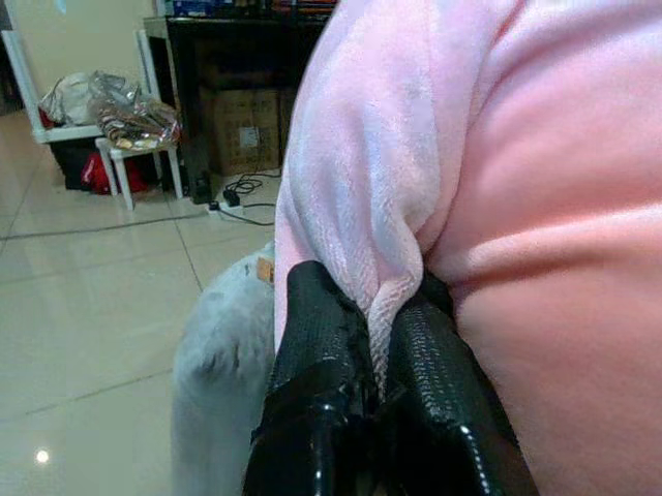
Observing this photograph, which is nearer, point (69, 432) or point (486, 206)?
point (486, 206)

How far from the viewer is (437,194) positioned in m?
0.079

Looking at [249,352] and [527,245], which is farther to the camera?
[249,352]

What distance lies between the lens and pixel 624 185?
6.6cm

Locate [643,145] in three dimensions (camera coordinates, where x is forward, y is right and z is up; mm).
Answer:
(65, 49, 16)

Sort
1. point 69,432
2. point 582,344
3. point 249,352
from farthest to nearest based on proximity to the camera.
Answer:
point 69,432 > point 249,352 > point 582,344

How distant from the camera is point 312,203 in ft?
0.281

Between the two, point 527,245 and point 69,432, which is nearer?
point 527,245

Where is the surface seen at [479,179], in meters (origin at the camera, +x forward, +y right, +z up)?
(0.079, 0.028, 0.013)

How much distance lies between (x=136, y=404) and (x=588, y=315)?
0.967 meters

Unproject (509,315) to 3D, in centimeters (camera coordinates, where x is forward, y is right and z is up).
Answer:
(7.3, 3.1, -1.2)

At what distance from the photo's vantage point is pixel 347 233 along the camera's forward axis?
79 mm

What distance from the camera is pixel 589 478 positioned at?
65mm

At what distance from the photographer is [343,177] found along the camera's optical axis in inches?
3.17

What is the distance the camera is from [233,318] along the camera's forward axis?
0.491m

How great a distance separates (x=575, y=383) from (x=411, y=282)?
29mm

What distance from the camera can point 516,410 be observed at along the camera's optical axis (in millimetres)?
71

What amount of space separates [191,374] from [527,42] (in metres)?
0.423

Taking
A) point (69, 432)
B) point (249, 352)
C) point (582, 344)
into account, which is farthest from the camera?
point (69, 432)

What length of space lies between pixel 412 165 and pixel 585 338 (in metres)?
0.040

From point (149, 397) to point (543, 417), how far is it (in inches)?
37.62

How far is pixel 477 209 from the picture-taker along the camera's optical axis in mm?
80

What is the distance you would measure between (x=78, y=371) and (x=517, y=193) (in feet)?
3.581
